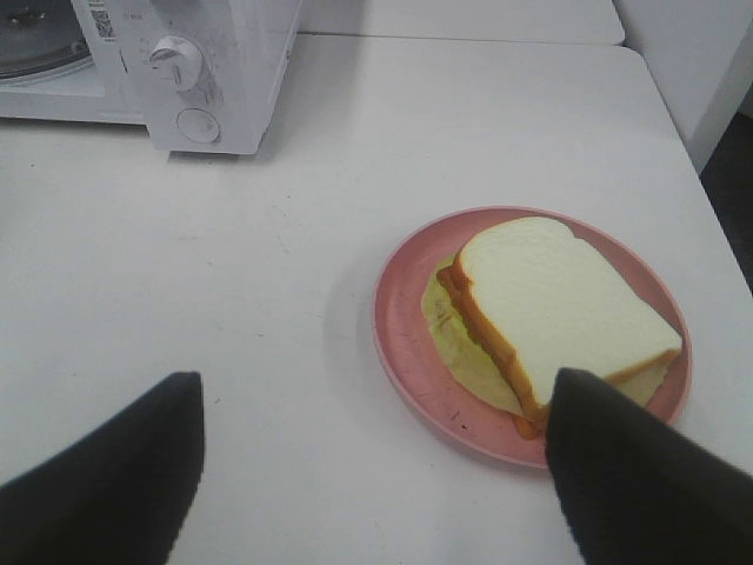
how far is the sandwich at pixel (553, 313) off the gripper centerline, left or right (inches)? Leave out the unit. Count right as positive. 4.6
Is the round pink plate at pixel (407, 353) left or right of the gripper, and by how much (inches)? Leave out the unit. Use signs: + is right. 1.1
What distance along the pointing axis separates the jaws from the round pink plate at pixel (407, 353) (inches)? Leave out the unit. 10.0
